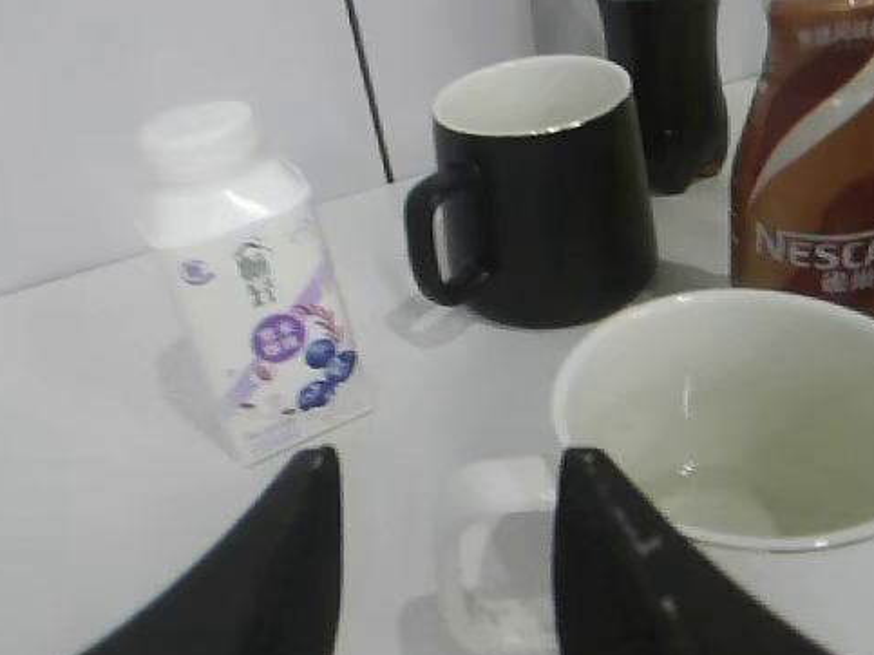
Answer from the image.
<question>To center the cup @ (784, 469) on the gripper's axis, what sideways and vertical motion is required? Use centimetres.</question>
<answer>Right 9.0 centimetres; down 5.4 centimetres.</answer>
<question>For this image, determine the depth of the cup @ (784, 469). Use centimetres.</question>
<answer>23.1 centimetres.</answer>
